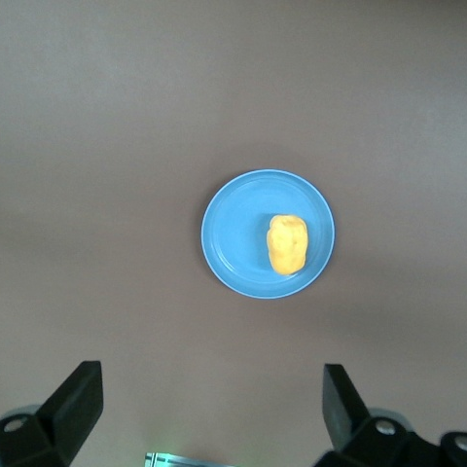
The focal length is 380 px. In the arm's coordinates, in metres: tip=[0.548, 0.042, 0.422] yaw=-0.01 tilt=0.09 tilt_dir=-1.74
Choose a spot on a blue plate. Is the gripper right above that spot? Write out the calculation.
Blue plate: pixel (239, 213)
Spot straight below the gripper: (234, 217)
Error right in the picture ~ 0.008 m
Error up in the picture ~ 0.006 m
Picture right, in the arm's axes = (cos(yaw), sin(yaw)) = (cos(-0.01), sin(-0.01)) = (1.000, -0.010)
Picture up, in the arm's axes = (-sin(yaw), cos(yaw)) = (0.010, 1.000)
Move = error right * picture right + error up * picture up = 0.008 * (1.000, -0.010) + 0.006 * (0.010, 1.000) = (0.008, 0.006) m
Target = tip + move = (0.548, 0.042) + (0.008, 0.006) = (0.556, 0.048) m
Distance to move = sqrt(0.008**2 + 0.006**2) = 0.010 m
Lined up (within 0.02 m)? 0.010 < 0.02, so yes
